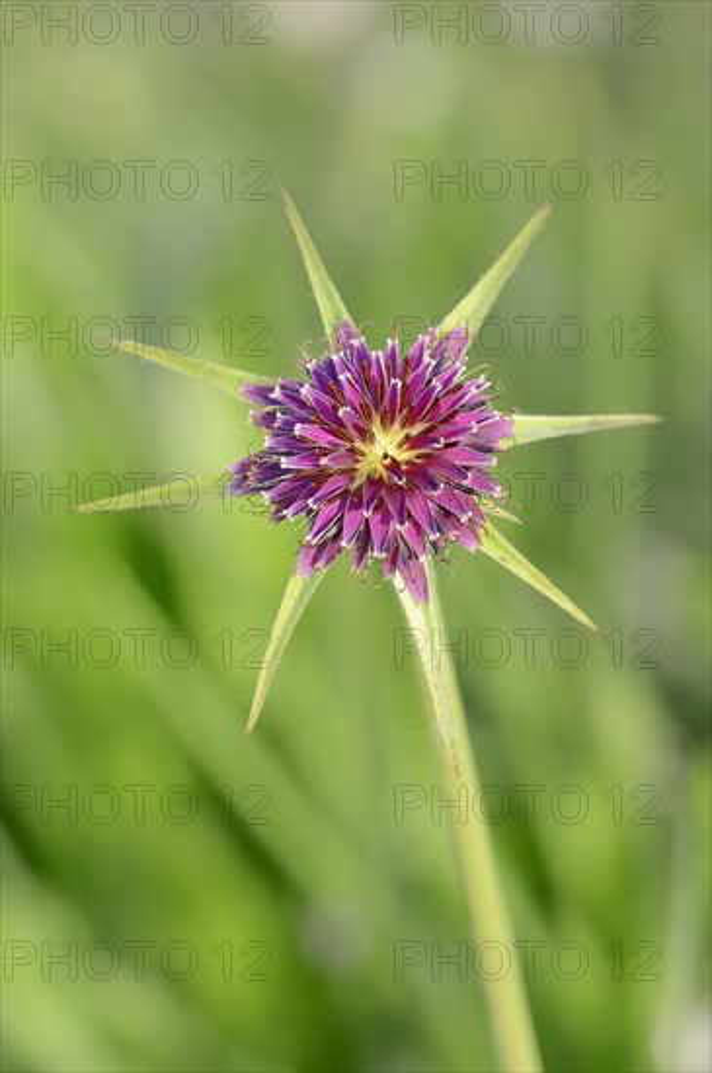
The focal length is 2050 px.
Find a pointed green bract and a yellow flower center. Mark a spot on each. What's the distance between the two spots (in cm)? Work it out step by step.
Pointed green bract: pixel (432, 666), depth ≈ 23.1 cm
Yellow flower center: pixel (383, 451), depth ≈ 25.0 cm
Offset in the image plane ≈ 2.5 cm
Depth offset = 25.0 - 23.1 = 1.9 cm
Total distance = sqrt(offset in the image plane^2 + depth offset^2) = sqrt(2.5^2 + 1.9^2) = 3.1 cm
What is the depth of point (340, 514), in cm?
24.6
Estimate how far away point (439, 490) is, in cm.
24.5
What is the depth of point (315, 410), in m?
0.252
